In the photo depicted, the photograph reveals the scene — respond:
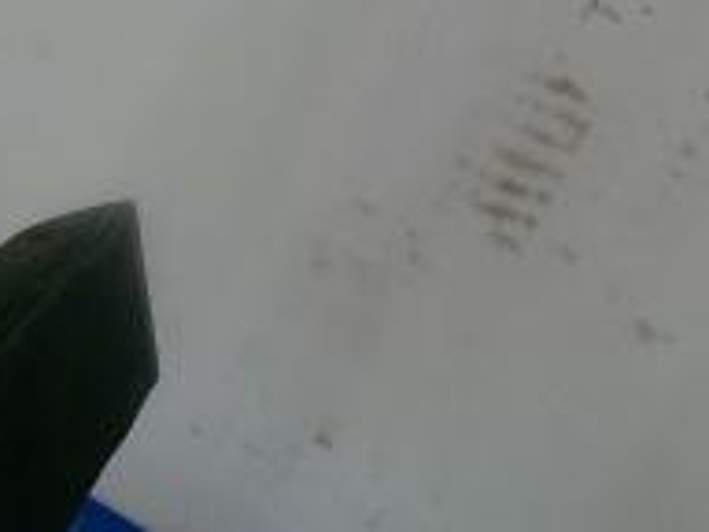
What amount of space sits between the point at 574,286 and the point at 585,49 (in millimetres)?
95

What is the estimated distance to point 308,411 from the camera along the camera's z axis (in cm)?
35.4

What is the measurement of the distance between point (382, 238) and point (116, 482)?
166mm

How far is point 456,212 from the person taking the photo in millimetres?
327

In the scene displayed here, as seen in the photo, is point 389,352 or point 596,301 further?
point 389,352

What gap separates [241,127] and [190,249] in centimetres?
5.8

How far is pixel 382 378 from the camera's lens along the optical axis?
0.34 metres

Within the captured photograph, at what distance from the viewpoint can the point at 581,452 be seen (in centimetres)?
33.0

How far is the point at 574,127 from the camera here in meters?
0.31

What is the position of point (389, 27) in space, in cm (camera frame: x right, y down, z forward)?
(1.5, -9.7, 32.2)

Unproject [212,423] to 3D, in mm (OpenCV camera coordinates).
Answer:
(-61, 68, 365)

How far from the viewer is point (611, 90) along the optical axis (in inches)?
12.02

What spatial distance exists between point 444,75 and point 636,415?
15.9 cm

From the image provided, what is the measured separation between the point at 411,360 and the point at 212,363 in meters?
0.09

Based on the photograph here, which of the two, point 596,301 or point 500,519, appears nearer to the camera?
point 596,301

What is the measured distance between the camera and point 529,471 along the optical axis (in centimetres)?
33.6

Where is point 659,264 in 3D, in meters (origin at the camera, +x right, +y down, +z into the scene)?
(0.122, -0.001, 0.311)

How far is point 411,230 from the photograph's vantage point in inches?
13.07

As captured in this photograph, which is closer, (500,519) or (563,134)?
(563,134)

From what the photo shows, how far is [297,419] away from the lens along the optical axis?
35.6 centimetres

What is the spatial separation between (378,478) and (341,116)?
0.15 m
